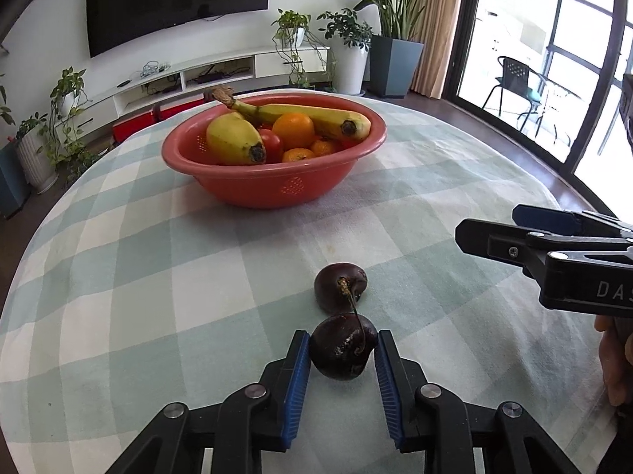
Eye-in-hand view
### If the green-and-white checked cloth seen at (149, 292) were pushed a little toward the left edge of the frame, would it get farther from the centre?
yes

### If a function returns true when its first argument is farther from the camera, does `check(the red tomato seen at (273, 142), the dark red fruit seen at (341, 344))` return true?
yes

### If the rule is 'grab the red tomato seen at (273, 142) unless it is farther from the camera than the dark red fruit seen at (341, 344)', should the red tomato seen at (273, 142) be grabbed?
no

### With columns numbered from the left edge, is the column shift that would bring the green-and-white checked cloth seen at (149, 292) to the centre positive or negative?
positive

